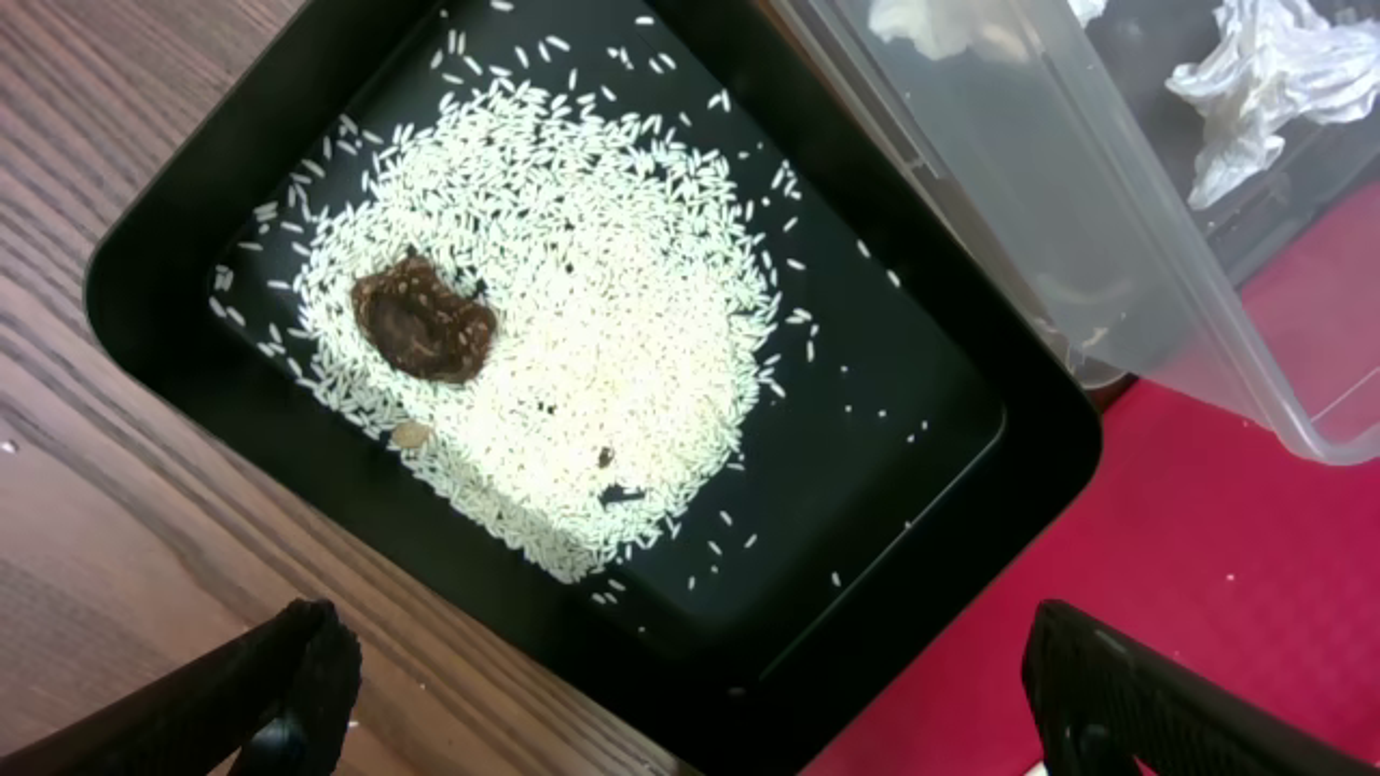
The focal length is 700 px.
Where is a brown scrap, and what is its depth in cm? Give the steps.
Position in the image: (428, 326)
Endpoints: (389, 363), (447, 288)
Apparent span = √((447 − 389)² + (363 − 288)²) = 95 px
Actual span ≈ 3.0 cm
Distance = focal length × actual span / apparent span = 700 × 3.0 / 95 = 22.1 cm
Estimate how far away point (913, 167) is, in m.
0.242
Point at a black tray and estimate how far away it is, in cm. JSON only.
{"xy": [740, 664], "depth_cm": 28.3}
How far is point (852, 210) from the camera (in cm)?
23.9
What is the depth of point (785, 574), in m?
0.275
